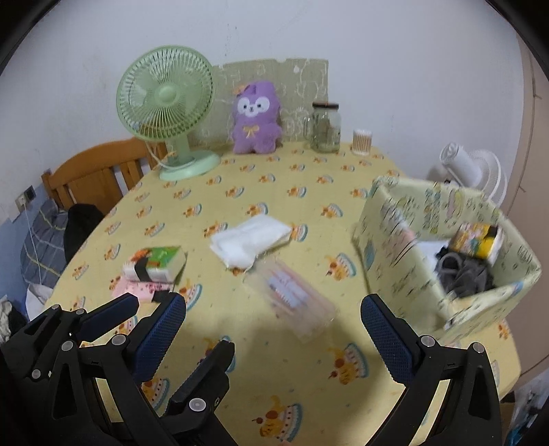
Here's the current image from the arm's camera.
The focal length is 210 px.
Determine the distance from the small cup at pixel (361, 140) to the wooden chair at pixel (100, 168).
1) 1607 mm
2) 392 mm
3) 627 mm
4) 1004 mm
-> 4)
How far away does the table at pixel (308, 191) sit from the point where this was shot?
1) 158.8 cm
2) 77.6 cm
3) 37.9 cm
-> 3)
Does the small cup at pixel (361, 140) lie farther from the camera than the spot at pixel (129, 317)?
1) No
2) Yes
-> 2)
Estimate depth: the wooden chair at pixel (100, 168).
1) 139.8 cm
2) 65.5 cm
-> 2)
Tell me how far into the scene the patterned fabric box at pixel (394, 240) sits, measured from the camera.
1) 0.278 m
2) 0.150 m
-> 2)
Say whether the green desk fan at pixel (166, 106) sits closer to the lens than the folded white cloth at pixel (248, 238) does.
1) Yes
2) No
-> 2)
